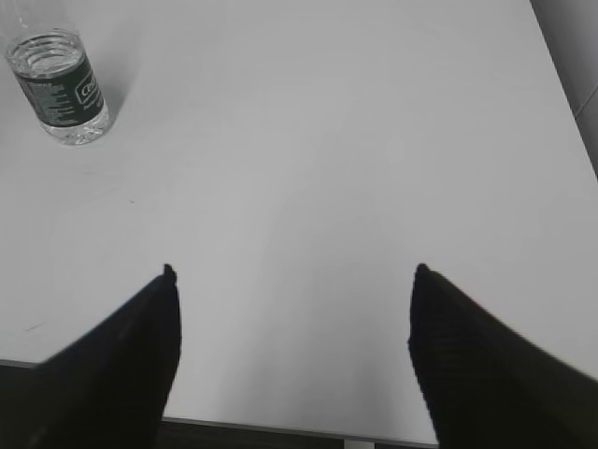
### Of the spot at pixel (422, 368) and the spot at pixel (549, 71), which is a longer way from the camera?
the spot at pixel (549, 71)

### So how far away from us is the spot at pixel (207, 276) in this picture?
approximately 36.0 cm

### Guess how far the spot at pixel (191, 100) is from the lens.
approximately 47.0 cm

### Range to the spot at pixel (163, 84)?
approximately 48.0 cm

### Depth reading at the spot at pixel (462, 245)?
approximately 39.1 cm

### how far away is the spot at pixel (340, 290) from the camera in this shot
approximately 36.0 cm

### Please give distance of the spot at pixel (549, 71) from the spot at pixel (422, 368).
approximately 53.1 cm

